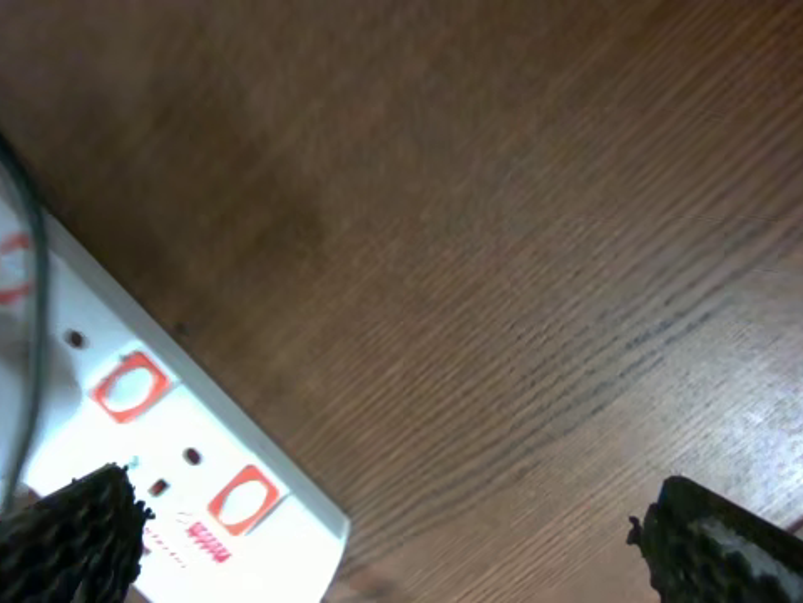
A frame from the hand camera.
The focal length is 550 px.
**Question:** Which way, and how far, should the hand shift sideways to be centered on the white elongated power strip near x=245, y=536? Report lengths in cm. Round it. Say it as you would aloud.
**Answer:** Left: five centimetres.

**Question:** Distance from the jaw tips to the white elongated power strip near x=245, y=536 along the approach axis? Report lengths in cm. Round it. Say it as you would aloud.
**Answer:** Six centimetres.

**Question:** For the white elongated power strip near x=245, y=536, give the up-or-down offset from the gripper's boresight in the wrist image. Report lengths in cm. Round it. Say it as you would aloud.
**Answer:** Down: eight centimetres.

